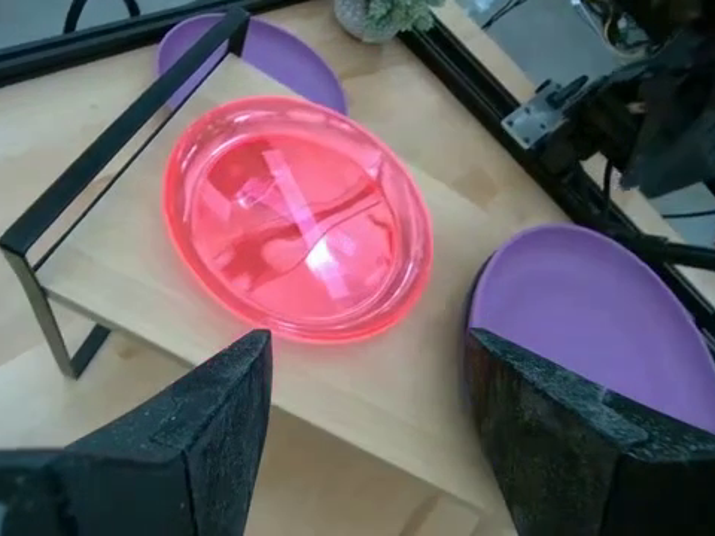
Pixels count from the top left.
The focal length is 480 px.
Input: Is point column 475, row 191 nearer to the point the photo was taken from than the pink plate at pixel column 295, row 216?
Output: No
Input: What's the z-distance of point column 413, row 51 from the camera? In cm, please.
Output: 67.1 cm from the camera.
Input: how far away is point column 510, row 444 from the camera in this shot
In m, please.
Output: About 0.087 m from the camera.
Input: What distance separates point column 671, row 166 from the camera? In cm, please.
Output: Around 30.2 cm.
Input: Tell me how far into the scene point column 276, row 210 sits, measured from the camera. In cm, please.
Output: 27.5 cm.
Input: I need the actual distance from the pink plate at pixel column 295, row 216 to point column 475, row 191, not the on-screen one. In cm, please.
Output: roughly 37.0 cm
